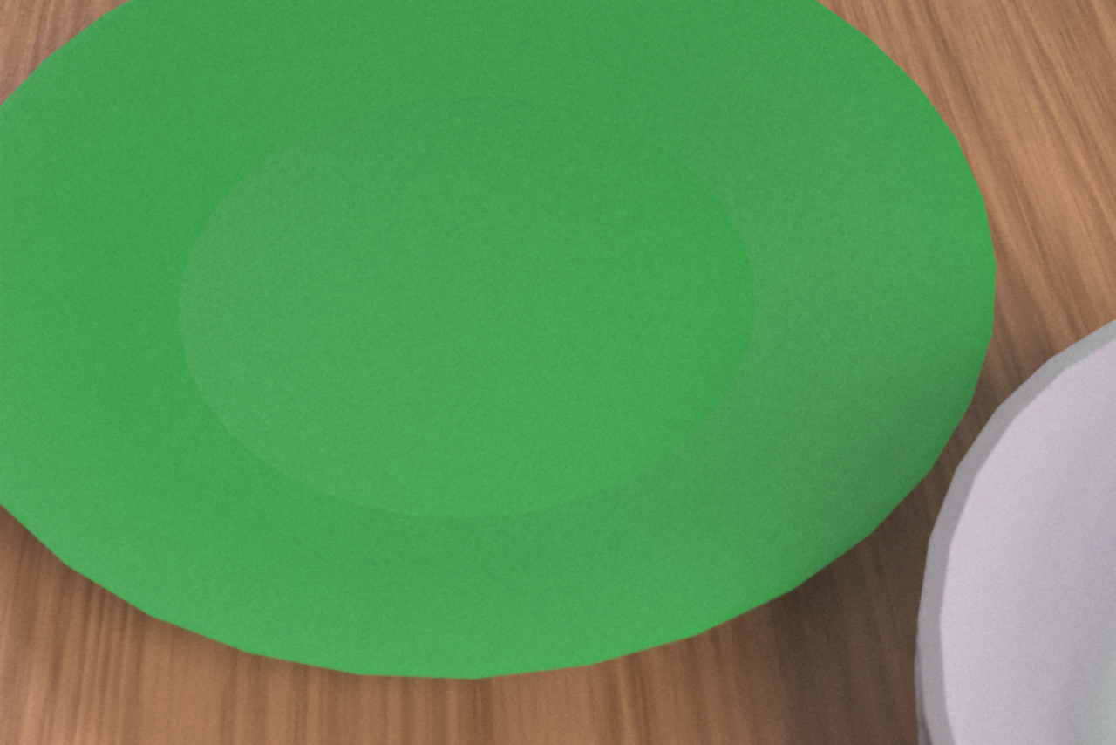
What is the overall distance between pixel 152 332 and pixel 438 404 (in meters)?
0.06

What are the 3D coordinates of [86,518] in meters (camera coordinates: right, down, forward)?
(-0.082, 0.025, 0.281)

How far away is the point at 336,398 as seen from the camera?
12.65 inches

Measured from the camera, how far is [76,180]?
0.34 metres

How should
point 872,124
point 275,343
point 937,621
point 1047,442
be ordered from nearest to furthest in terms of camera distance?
point 937,621 → point 1047,442 → point 275,343 → point 872,124

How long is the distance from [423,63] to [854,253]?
115 millimetres

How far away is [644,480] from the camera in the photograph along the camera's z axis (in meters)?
0.31

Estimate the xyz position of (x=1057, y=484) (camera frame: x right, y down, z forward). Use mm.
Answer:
(83, 19, 268)

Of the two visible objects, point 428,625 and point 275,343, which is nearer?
point 428,625

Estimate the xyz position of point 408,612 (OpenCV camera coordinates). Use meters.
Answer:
(-0.025, 0.041, 0.274)

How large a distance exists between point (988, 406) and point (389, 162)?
0.14 m

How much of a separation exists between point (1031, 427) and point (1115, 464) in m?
0.03

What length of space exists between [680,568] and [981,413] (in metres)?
0.08

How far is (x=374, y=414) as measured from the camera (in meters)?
0.32

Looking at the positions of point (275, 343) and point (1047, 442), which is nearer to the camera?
point (1047, 442)

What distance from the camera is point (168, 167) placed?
0.36 m

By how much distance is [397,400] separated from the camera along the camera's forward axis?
32.1 cm

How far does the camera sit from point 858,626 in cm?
29.3

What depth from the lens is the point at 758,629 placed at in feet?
0.96

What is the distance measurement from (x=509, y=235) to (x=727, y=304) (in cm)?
5.0

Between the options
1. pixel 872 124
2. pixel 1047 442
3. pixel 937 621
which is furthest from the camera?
pixel 872 124

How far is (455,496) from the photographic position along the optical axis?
306 mm

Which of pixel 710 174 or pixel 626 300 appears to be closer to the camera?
pixel 626 300
